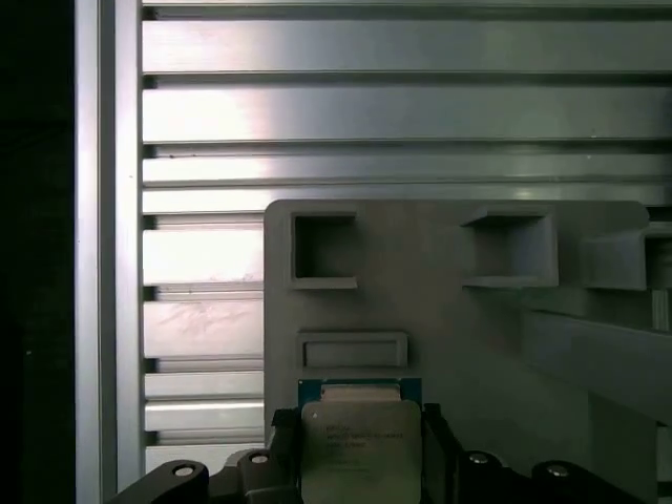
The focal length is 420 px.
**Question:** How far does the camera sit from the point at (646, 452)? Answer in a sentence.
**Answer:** The point at (646, 452) lies at roughly 0.231 m from the camera.

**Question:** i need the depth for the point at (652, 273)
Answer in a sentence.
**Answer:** The range from the camera to the point at (652, 273) is 0.213 m.

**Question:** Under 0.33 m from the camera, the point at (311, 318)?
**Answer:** yes

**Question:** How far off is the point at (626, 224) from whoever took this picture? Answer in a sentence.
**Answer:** From the lens, the point at (626, 224) is about 0.235 m away.

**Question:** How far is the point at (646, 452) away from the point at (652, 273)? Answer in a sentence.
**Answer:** In the real scene, the point at (646, 452) and the point at (652, 273) are separated by 0.103 m, point to point.

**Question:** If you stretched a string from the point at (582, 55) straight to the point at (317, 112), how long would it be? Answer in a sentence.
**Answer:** The direct distance between the point at (582, 55) and the point at (317, 112) works out to 0.159 m.

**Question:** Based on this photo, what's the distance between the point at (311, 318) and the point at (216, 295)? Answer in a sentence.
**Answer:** The point at (311, 318) and the point at (216, 295) sit about 0.055 m from each other.

